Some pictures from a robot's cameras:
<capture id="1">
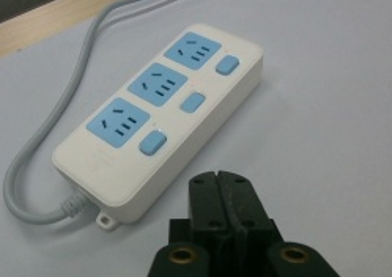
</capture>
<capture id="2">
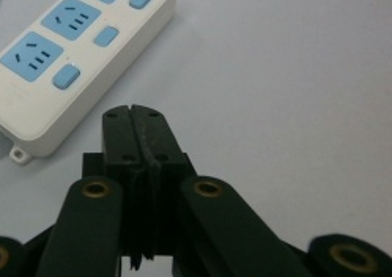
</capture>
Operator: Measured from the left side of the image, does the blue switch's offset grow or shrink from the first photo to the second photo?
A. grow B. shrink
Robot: B
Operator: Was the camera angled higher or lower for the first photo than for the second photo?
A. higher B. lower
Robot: A
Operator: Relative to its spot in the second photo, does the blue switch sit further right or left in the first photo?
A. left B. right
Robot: B
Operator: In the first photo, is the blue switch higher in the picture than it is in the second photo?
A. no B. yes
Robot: A
